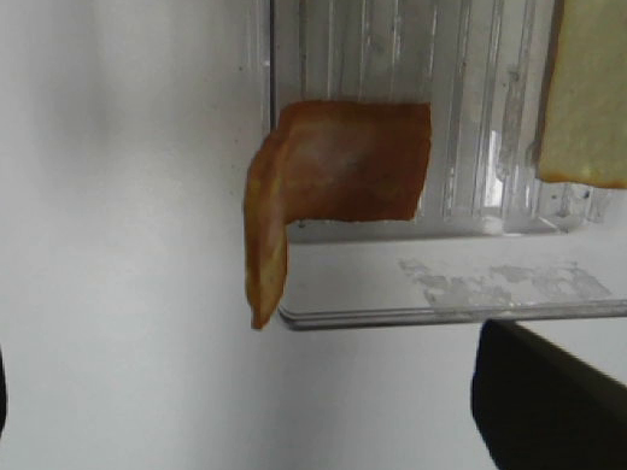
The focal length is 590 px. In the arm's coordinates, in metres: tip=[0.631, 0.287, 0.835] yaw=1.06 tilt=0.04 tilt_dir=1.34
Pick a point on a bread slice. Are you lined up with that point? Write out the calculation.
Bread slice: at (585, 118)
Where the gripper would land: (223, 198)
Error right in the picture ≈ 0.114 m
Error up in the picture ≈ 0.036 m
Picture right, in the arm's axes = (cos(yaw), sin(yaw)) = (cos(1.06), sin(1.06)) = (0.489, 0.872)
Picture up, in the arm's axes = (-sin(yaw), cos(yaw)) = (-0.872, 0.489)
Move = error right * picture right + error up * picture up = 0.114 * (0.489, 0.872) + 0.036 * (-0.872, 0.489) = (0.024, 0.117) m
Target = tip + move = (0.631, 0.287) + (0.024, 0.117) = (0.655, 0.404) m
Distance to move = sqrt(0.024^2 + 0.117^2) = 0.119 m
Lined up (within 0.02 m)? 0.119 >= 0.02, so no
